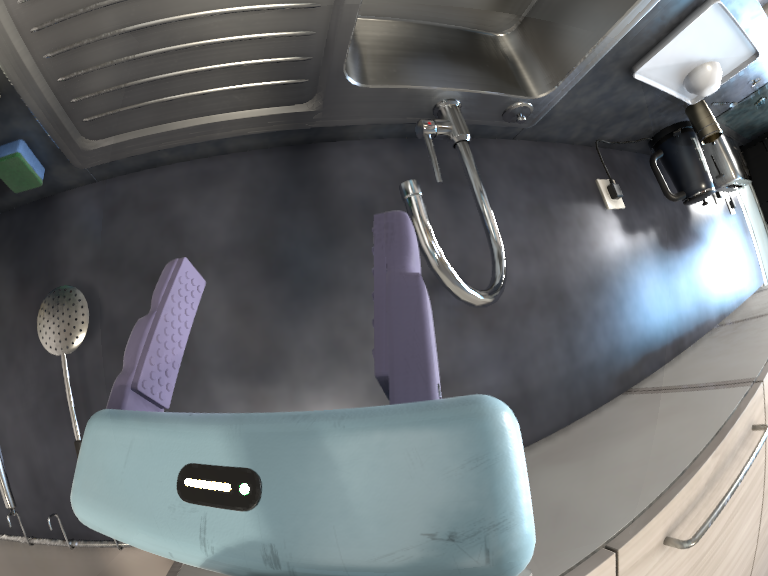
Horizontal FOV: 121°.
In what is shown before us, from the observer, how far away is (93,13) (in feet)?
0.708

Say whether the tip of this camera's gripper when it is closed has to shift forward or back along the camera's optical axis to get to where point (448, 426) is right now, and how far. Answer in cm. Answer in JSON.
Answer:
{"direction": "back", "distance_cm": 6.5}

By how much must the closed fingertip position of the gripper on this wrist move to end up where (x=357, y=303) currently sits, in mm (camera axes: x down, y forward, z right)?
(42, 444, -39)

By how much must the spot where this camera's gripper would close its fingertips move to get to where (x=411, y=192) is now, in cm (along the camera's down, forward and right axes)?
(-8.9, 27.9, 3.3)

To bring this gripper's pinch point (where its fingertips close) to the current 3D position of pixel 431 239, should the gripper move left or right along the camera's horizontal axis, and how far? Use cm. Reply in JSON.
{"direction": "right", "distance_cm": 5.4}

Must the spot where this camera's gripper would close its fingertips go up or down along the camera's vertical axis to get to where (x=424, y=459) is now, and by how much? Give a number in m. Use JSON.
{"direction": "down", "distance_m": 0.044}

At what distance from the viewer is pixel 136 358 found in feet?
0.311

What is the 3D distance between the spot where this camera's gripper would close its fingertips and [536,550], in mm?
349

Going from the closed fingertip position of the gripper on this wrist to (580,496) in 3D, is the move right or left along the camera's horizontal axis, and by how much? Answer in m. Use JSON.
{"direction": "right", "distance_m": 0.238}

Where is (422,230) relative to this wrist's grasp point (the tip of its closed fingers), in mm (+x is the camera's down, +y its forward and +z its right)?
(-45, 274, 44)

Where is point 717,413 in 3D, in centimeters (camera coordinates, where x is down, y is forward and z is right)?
(18.8, 35.6, 50.0)

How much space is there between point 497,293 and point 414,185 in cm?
18.2

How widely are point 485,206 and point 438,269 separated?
0.204 m

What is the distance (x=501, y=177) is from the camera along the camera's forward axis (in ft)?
2.310

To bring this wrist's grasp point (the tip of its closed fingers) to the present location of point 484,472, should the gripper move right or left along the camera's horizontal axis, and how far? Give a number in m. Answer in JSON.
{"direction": "right", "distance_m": 0.017}

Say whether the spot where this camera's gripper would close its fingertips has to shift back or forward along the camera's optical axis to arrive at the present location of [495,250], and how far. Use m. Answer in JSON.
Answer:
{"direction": "forward", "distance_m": 0.407}

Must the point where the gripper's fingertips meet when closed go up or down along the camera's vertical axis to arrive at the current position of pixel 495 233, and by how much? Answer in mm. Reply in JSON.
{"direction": "up", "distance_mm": 65}

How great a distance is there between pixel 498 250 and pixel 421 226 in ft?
0.609

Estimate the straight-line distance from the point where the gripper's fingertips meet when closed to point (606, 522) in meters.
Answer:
0.374

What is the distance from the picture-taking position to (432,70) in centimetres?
53.3
